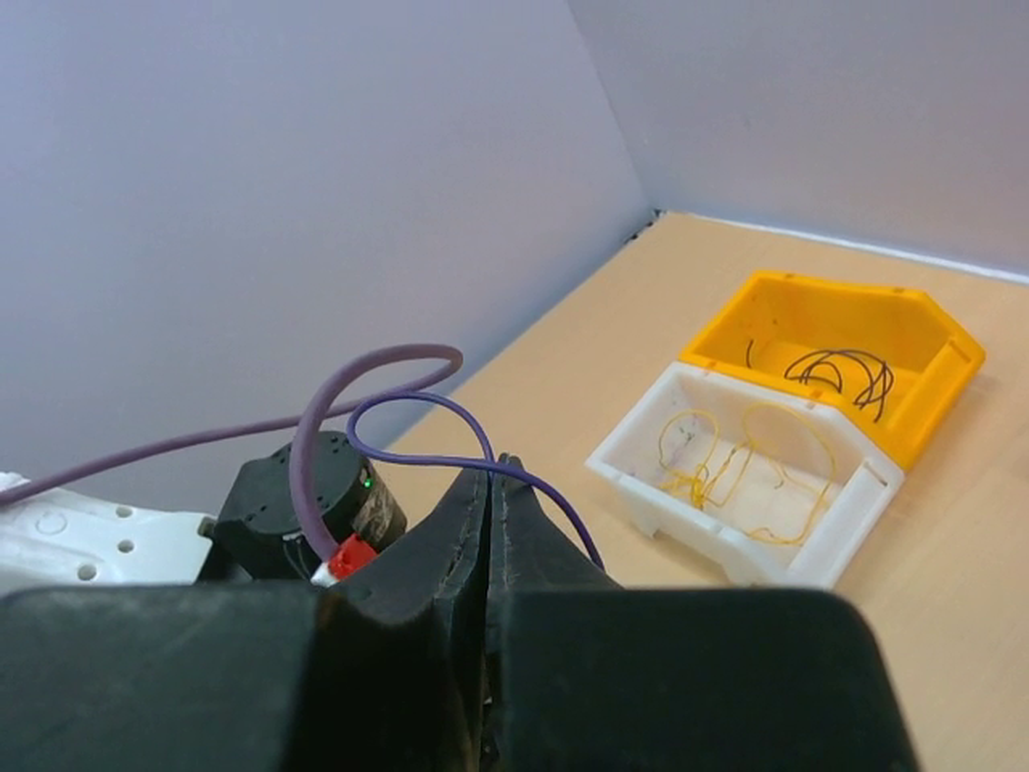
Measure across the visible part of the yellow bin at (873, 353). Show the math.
Real size ≈ 18.1 cm
Edge pixels: (736, 294), (953, 400)
Apparent size = √((953 - 736)² + (400 - 294)²) = 242 px
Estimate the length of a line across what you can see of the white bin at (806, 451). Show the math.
Real size ≈ 18.4 cm
Edge pixels: (638, 402), (855, 549)
Apparent size = √((855 - 638)² + (549 - 402)²) = 262 px
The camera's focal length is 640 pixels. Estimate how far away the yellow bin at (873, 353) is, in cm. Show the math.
Depth = focal length · real size / apparent size = 640 · 18.1 / 242 = 47.9 cm
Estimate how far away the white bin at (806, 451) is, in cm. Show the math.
Depth = focal length · real size / apparent size = 640 · 18.4 / 262 = 44.9 cm
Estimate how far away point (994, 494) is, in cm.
40.7
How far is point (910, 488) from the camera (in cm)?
43.7
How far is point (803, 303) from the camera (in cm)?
53.1
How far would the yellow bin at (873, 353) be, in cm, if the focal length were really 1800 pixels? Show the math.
Depth = focal length · real size / apparent size = 1800 · 18.1 / 242 = 134.6 cm
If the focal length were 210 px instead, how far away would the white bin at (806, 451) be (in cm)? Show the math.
Depth = focal length · real size / apparent size = 210 · 18.4 / 262 = 14.7 cm
